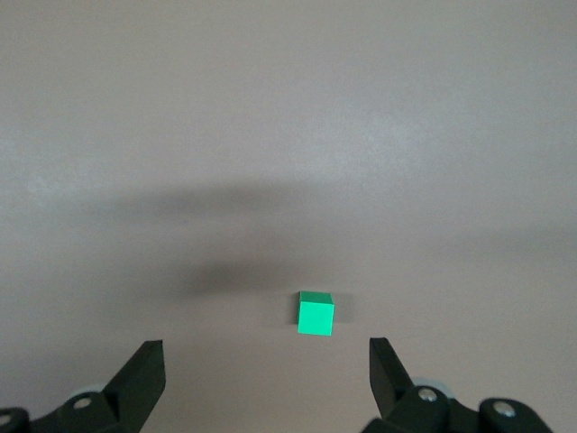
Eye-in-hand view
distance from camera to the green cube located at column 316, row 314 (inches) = 14.4
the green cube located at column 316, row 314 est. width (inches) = 1.5
